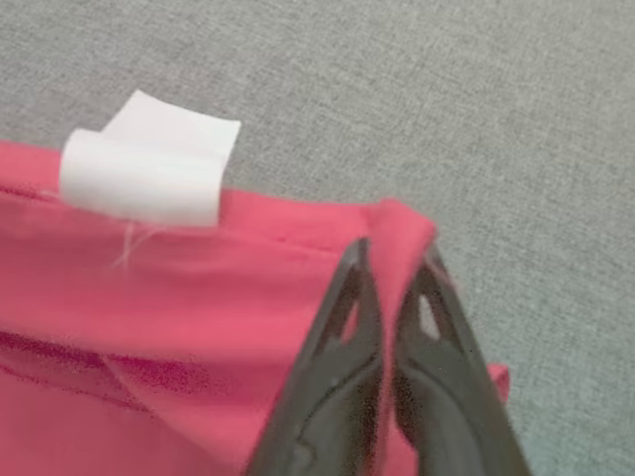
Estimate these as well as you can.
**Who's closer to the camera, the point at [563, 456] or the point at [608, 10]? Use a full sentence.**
Of the point at [563, 456] and the point at [608, 10], the shallower in depth is the point at [563, 456].

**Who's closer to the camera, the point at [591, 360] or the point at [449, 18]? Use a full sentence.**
Of the point at [591, 360] and the point at [449, 18], the shallower in depth is the point at [591, 360].

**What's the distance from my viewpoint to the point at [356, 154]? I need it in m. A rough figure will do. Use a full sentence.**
The point at [356, 154] has a depth from the camera of 0.19m.

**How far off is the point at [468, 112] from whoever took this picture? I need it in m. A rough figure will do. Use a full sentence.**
The z-distance from the camera to the point at [468, 112] is 0.21m.

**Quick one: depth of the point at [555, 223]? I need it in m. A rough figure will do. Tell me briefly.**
The camera is separated from the point at [555, 223] by 0.19m.

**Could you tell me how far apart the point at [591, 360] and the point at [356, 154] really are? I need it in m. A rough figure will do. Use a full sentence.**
The direct distance between the point at [591, 360] and the point at [356, 154] works out to 0.09m.

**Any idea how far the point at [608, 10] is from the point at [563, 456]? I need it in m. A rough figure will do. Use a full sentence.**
The estimated distance from the point at [563, 456] to the point at [608, 10] is 0.18m.

